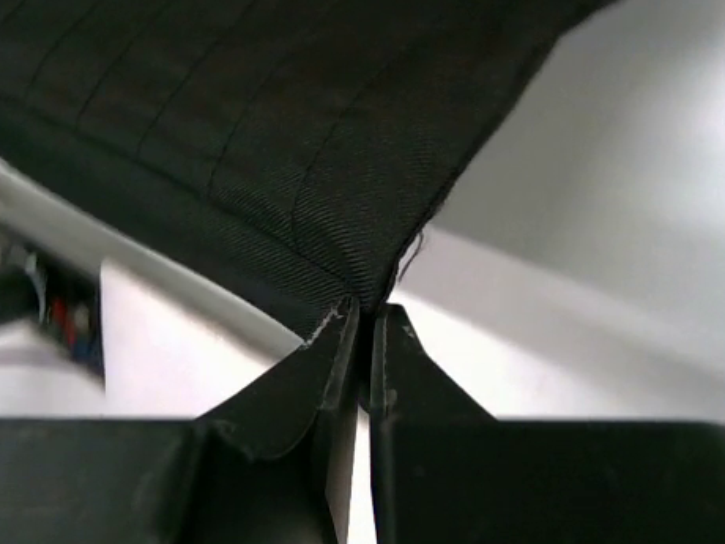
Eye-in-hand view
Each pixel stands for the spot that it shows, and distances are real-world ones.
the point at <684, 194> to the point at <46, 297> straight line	55.6 centimetres
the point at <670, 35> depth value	21.9 centimetres
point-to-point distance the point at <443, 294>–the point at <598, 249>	8.5 centimetres
